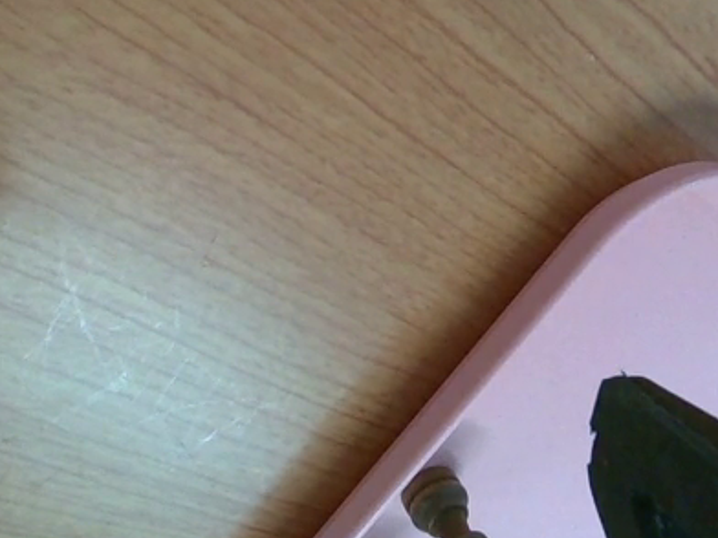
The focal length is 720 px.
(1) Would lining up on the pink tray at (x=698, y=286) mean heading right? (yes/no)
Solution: Yes
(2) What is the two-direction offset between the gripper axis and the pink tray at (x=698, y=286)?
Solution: Move 10 centimeters right and 3 centimeters down.
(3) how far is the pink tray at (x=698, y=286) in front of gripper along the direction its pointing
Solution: Estimated 8 centimeters.
